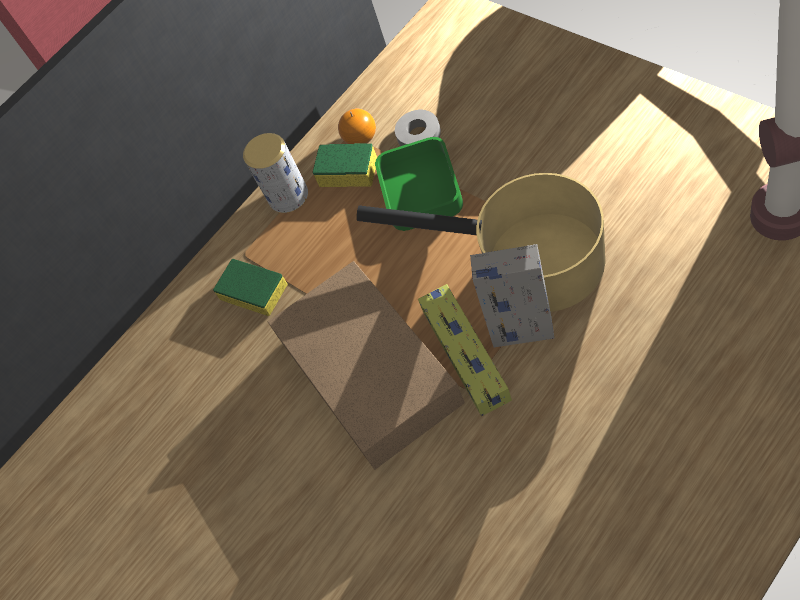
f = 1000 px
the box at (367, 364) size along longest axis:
0.26 m
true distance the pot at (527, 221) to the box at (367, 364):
0.33 m
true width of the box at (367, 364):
0.15 m
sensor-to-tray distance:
1.54 m
